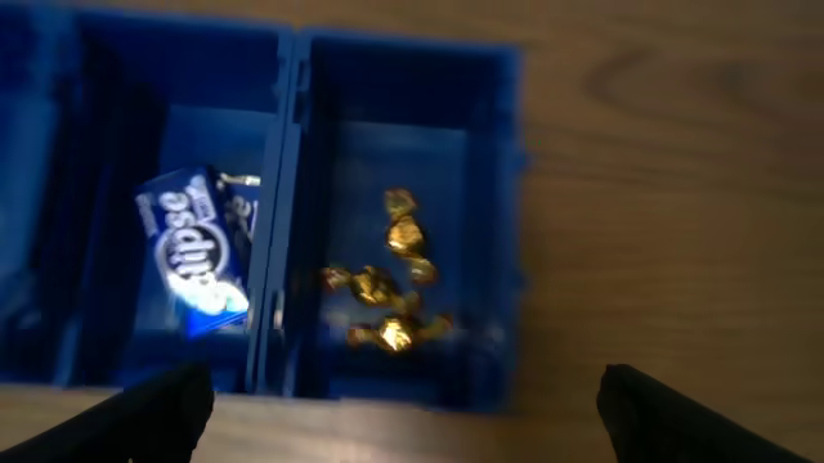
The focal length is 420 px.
Check: the gold candies located at (385, 290) lies to the left of the end effector?
(A) No (B) Yes
=> B
Is the gripper going to be short of the gold candies located at (385, 290) even after moving 3 inches in the direction it points?
(A) Yes (B) No
=> A
